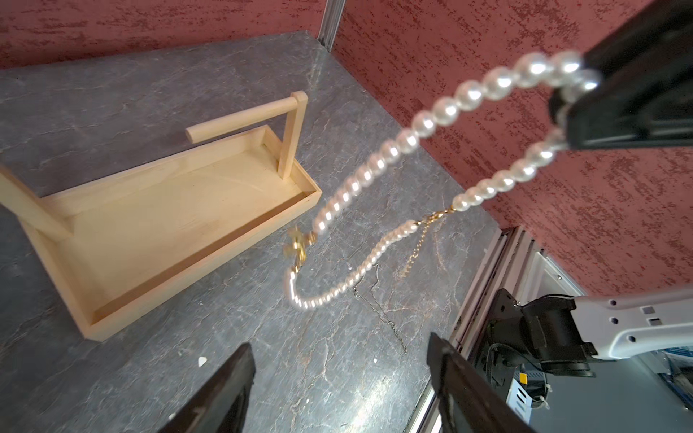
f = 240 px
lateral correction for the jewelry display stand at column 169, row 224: Left
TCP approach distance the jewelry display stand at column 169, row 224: 9 in
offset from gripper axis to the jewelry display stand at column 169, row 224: Left 9 in, down 3 in
